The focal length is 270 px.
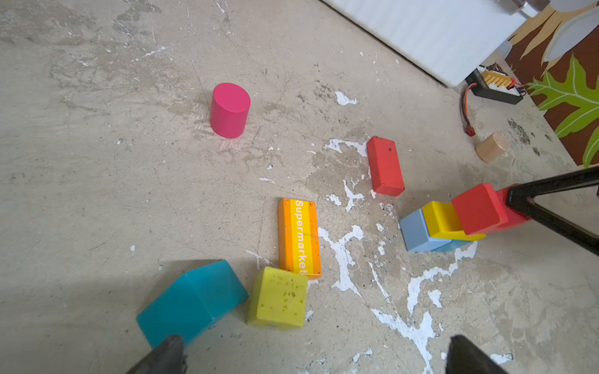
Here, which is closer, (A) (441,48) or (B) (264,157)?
(B) (264,157)

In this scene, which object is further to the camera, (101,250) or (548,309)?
(548,309)

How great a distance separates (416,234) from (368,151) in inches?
3.87

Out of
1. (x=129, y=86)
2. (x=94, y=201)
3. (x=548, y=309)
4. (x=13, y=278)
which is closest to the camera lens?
(x=13, y=278)

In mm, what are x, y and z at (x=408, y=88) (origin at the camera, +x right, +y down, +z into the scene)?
(164, -137, 396)

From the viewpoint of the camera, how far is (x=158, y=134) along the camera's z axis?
21.8 centimetres

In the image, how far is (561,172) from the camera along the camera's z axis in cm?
46.8

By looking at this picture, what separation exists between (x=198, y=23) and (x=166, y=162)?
6.61 inches

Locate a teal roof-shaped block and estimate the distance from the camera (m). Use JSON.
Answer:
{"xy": [192, 301], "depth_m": 0.147}

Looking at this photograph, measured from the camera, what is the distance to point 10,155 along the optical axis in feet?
0.58

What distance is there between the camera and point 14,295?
0.478ft

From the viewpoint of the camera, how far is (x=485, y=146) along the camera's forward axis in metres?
0.37

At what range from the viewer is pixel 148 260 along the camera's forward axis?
174 mm

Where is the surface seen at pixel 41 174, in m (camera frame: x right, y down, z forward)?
(-0.159, -0.007, 0.177)

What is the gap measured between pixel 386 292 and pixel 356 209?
74 millimetres

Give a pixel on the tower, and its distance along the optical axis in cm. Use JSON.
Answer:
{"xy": [438, 229], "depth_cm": 22.0}

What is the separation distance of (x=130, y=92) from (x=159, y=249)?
12.8 cm

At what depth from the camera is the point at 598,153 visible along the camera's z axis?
1.743 ft

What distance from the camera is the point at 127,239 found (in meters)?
0.17
